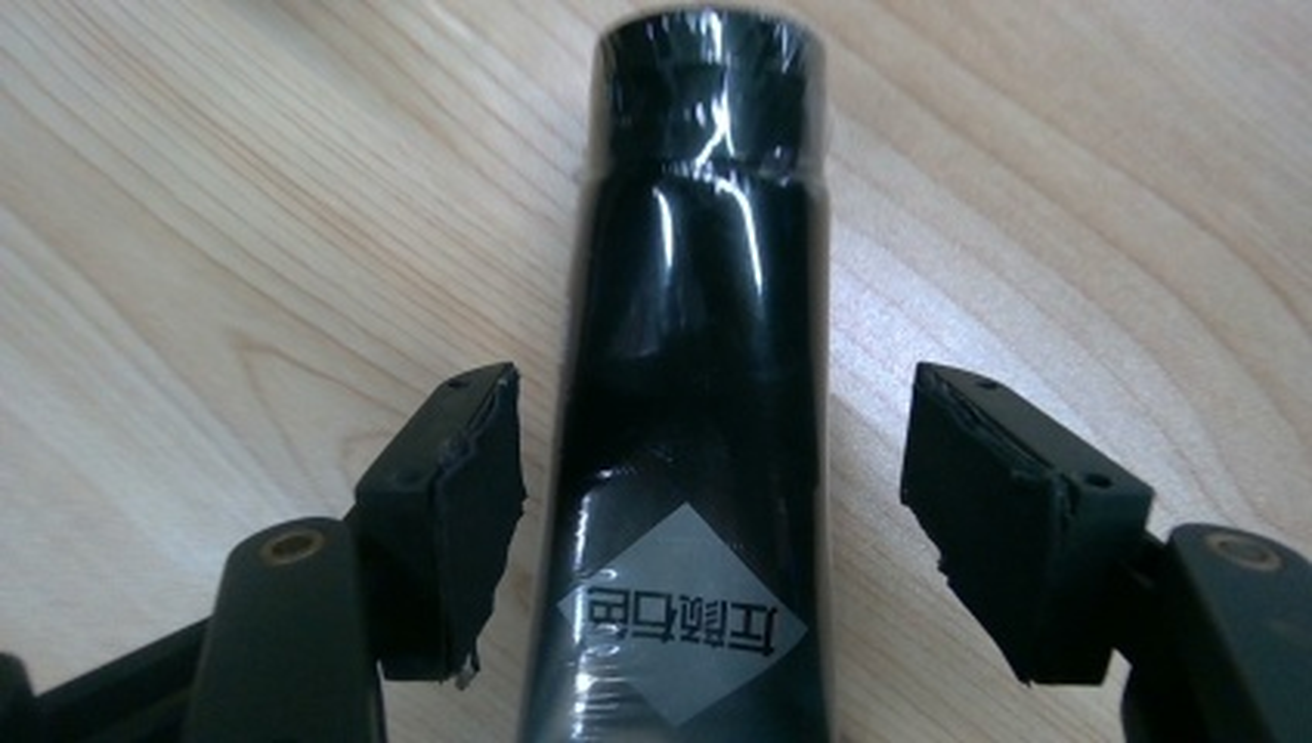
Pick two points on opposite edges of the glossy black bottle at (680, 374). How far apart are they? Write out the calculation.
Real size ≈ 3.6 cm
Endpoints: (568, 373), (825, 376)
Size in pixels = sqrt((825 - 568)^2 + (376 - 373)^2) = 257 px
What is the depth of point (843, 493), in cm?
12.7
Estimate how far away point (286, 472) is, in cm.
13.0
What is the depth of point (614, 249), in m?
0.092
